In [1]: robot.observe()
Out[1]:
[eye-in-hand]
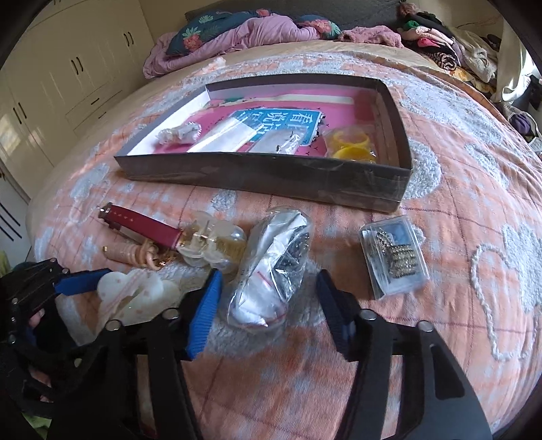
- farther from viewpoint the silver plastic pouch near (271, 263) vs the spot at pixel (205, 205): The spot at pixel (205, 205)
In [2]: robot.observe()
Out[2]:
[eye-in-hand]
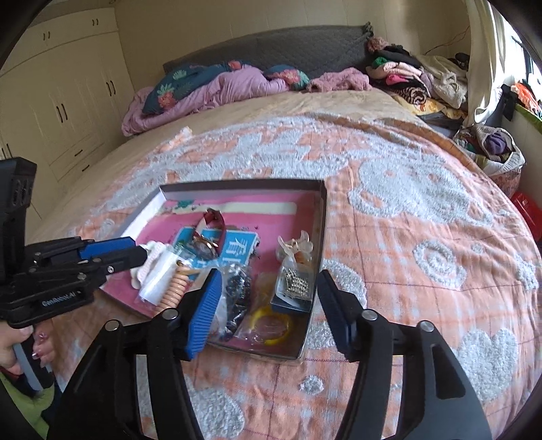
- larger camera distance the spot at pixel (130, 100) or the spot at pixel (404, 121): The spot at pixel (130, 100)
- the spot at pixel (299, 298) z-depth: 15.6 centimeters
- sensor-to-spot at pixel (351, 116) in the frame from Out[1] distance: 21.7 centimeters
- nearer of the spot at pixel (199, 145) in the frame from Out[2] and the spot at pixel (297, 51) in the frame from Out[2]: The spot at pixel (199, 145) in the frame from Out[2]
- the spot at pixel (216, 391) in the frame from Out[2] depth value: 13.6 centimeters
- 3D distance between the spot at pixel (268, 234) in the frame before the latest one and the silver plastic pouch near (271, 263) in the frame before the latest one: 1.9 centimeters
